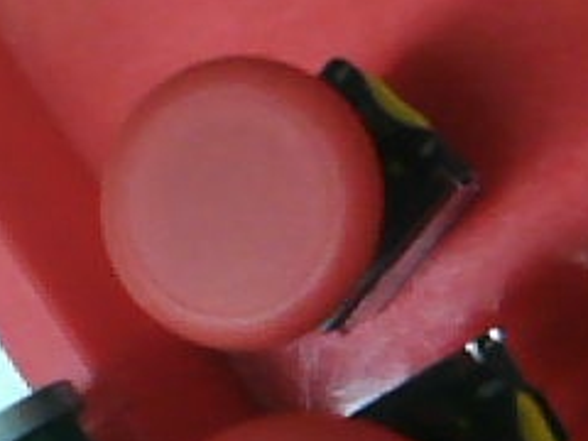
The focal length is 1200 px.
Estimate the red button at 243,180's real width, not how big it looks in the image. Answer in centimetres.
4 centimetres
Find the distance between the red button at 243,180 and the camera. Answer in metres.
0.16 metres
